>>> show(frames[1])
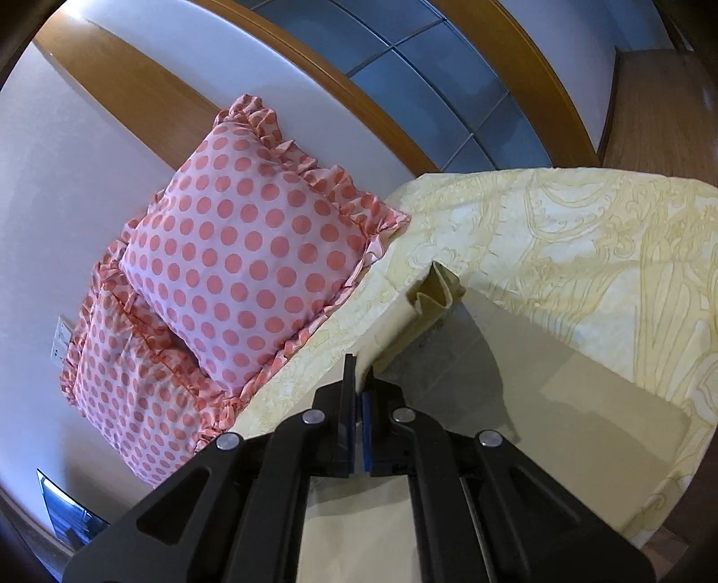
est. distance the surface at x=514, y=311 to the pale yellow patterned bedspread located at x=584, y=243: 7.3 cm
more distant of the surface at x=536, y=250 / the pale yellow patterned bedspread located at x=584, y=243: The surface at x=536, y=250
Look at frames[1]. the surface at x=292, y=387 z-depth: 31.8 cm
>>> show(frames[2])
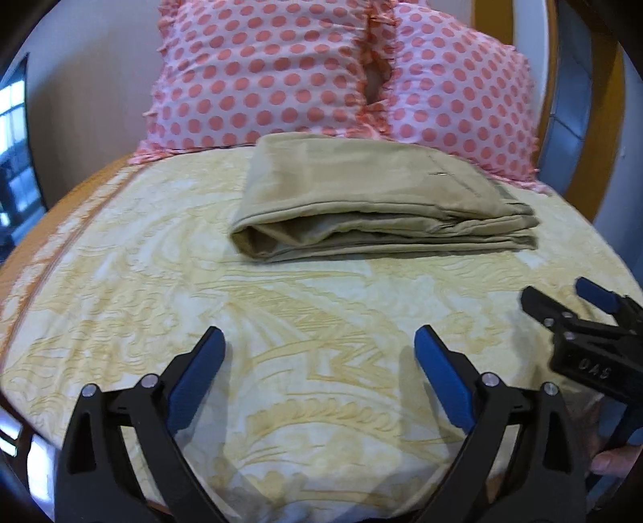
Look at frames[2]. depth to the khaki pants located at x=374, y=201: 15.8 cm
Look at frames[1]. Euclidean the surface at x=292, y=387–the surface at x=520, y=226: 30.1 cm
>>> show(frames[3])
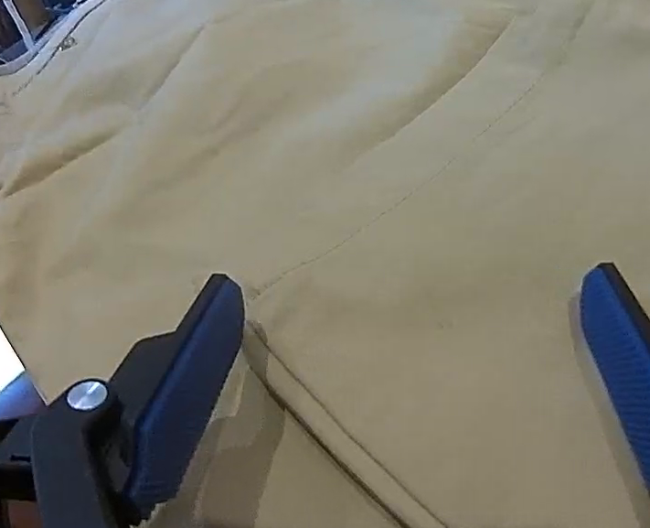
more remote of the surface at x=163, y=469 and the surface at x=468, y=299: The surface at x=468, y=299
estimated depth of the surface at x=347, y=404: 11.3 cm
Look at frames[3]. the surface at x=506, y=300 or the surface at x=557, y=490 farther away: The surface at x=506, y=300
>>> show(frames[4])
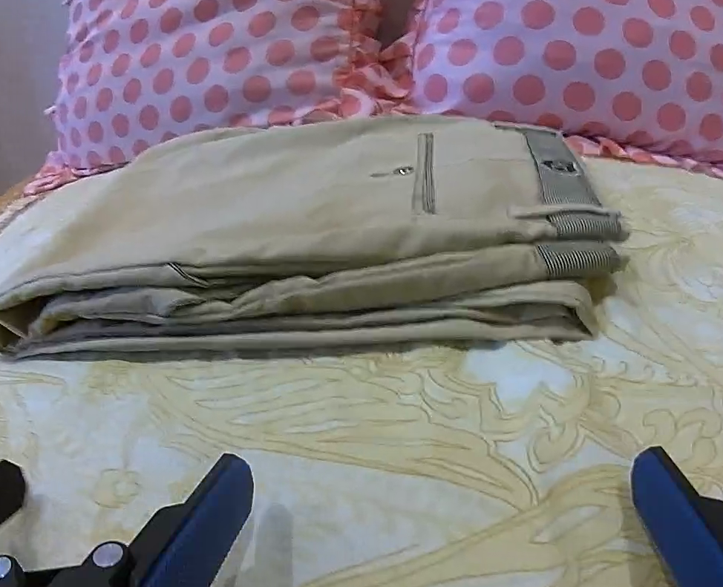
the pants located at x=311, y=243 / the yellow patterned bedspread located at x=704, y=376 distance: 15.5 cm
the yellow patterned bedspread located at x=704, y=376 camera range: 13.0 cm
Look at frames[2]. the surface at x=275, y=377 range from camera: 10.7 cm
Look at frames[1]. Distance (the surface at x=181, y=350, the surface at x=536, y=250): 63.5 cm
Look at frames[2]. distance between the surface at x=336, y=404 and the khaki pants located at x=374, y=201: 12.3 cm
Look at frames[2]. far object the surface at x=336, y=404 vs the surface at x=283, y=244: The surface at x=283, y=244
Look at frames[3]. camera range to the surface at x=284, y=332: 12.8 cm
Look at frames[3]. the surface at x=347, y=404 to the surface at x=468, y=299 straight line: 3.4 cm
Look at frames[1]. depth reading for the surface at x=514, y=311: 16.6 cm
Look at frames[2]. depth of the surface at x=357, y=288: 15.2 cm
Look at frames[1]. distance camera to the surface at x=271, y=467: 5.5 cm
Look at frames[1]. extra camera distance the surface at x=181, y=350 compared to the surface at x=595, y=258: 37.7 cm
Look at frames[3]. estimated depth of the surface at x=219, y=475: 11.2 cm
